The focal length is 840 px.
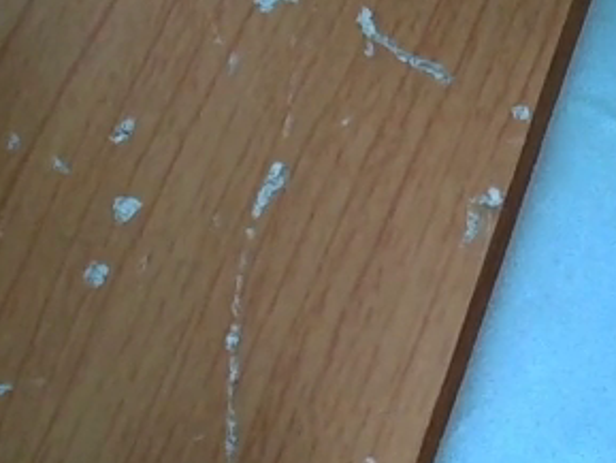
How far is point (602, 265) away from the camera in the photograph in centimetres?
14.3

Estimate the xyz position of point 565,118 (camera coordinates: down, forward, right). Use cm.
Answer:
(-2.0, 14.9, 4.7)

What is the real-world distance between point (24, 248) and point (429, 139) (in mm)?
72

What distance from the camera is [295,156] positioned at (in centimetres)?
15.0

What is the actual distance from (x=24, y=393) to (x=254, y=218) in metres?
0.048

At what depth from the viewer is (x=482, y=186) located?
148 millimetres

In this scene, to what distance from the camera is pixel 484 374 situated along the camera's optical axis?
0.458ft

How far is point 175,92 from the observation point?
15.3 centimetres

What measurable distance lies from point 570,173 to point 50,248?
0.091 metres

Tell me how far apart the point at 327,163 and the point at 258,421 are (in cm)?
4.6

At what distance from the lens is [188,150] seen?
0.494 feet

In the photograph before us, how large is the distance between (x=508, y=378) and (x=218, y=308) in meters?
0.051

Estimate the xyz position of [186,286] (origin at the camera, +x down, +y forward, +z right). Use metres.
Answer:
(0.010, 0.146, -0.020)

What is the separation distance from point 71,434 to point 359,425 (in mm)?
48

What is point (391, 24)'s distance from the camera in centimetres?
15.4

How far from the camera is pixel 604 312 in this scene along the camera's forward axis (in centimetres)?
14.1

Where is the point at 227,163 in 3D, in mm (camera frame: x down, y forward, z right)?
(-12, 150, -14)

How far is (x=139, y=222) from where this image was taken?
14.8cm
